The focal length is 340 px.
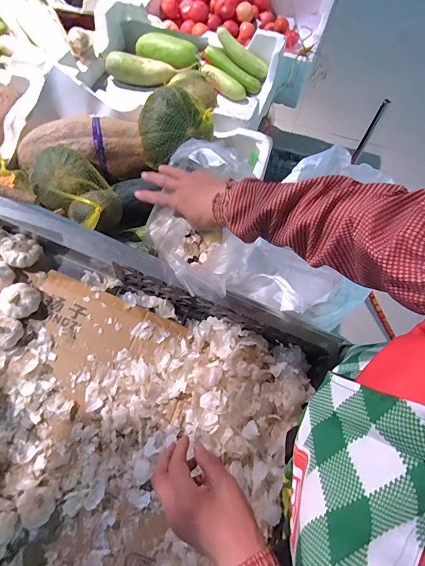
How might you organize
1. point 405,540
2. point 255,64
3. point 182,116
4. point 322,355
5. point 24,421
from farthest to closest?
point 255,64 > point 182,116 > point 322,355 > point 24,421 > point 405,540

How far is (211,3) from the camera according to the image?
1240mm

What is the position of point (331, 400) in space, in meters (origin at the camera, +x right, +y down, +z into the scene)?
(0.092, 0.090, 0.261)

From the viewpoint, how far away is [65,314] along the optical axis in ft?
1.90

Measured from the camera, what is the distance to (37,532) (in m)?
0.47

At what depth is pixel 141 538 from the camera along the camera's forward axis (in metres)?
0.50

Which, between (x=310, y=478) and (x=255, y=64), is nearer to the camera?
(x=310, y=478)

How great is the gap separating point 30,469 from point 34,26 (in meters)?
1.24

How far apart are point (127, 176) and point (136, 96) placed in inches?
16.87

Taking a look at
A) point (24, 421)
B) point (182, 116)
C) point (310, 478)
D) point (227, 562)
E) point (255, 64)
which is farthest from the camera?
point (255, 64)

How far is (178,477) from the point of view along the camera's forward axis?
0.36 m

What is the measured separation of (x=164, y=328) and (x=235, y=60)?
2.960 ft

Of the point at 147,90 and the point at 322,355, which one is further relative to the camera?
the point at 147,90

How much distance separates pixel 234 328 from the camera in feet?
1.95

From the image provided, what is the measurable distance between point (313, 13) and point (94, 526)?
167.9cm

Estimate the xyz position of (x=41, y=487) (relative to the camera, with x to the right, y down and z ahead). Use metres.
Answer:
(-0.243, 0.290, 0.483)

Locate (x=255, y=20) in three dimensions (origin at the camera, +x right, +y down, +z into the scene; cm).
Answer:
(15.9, -96.8, 125.0)

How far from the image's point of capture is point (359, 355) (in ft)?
1.57

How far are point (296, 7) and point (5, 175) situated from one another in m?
1.25

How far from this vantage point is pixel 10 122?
0.84 metres

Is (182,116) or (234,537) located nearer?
(234,537)

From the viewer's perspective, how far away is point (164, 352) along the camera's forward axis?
58.7 cm

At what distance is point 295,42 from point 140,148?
0.86m
